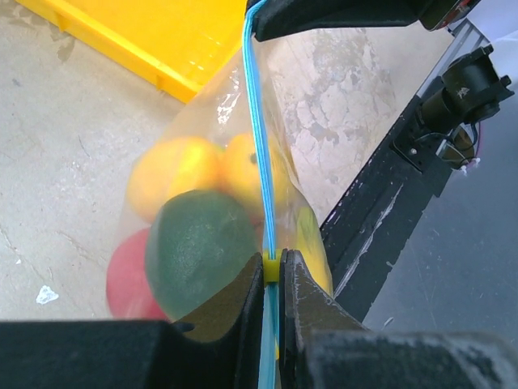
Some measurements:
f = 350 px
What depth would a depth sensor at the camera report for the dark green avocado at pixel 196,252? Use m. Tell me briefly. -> Looking through the camera, the dark green avocado at pixel 196,252 is about 0.182 m away.
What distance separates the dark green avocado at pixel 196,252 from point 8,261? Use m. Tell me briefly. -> The dark green avocado at pixel 196,252 and point 8,261 sit about 0.273 m from each other.
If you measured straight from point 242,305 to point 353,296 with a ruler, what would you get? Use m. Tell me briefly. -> Straight-line distance, point 242,305 to point 353,296: 0.377 m.
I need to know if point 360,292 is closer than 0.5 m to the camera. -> yep
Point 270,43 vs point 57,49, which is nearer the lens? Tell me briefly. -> Point 270,43 and point 57,49 differ in depth, and the closer of them is point 57,49.
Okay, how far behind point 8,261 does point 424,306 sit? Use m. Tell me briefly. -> Taking point 8,261 as the reference, point 424,306 is farther away by 0.094 m.
